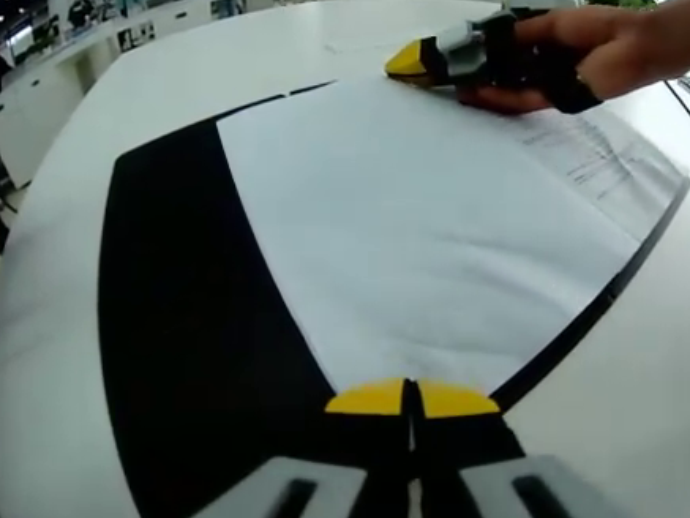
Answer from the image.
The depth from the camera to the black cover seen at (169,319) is 152 millimetres.
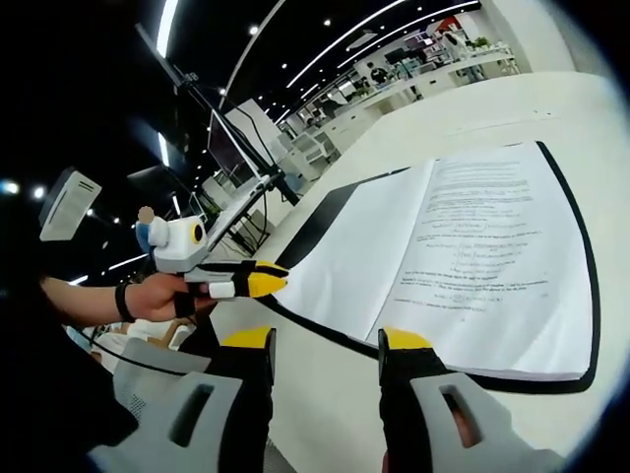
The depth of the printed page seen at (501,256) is 123 millimetres.
